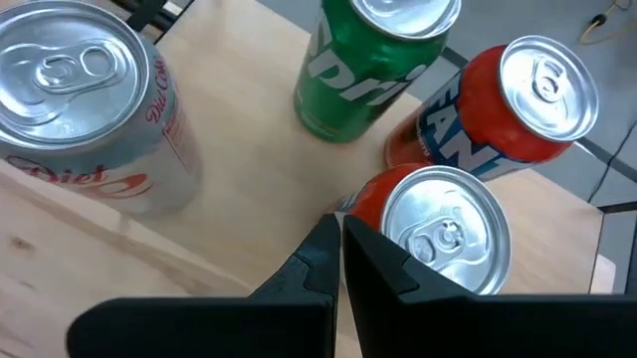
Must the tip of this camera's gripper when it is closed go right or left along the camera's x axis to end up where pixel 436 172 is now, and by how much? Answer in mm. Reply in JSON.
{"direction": "right", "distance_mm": 35}

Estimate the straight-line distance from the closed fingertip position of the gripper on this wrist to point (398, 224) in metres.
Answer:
0.019

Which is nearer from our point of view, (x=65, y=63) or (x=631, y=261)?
(x=65, y=63)

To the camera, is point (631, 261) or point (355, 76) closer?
point (355, 76)

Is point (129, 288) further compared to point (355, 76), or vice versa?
point (129, 288)

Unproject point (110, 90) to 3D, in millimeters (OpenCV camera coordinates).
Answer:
(-68, -28, 106)

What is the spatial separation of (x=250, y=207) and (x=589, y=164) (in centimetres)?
196.1

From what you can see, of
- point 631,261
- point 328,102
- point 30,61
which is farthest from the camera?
point 631,261

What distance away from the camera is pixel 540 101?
14.8cm

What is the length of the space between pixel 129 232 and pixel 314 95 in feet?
0.859

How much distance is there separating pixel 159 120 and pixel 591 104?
19.2 centimetres

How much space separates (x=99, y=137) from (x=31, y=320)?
0.318m

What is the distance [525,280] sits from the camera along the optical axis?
260 millimetres

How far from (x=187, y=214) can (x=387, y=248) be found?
173mm

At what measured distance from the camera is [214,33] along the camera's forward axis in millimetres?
254

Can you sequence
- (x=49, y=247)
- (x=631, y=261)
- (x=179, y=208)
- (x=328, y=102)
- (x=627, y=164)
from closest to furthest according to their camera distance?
(x=328, y=102)
(x=179, y=208)
(x=631, y=261)
(x=49, y=247)
(x=627, y=164)

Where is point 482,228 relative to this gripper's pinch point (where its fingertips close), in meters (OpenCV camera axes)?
(0.052, 0.001, 0.013)

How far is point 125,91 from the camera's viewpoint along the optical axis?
0.352ft

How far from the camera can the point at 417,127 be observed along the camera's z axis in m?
0.202

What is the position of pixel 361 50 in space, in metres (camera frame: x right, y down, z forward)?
(0.020, -0.057, 0.147)

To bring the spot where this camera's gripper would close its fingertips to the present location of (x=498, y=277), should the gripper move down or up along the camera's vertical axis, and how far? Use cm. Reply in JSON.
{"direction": "down", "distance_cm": 2.0}

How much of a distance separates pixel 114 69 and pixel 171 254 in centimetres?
27.6

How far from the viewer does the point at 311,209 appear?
9.29 inches

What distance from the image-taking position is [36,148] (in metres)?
0.099

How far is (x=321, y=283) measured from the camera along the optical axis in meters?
0.062

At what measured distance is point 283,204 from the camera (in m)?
0.233

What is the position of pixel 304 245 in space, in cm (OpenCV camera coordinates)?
(-0.3, 1.7, 8.0)
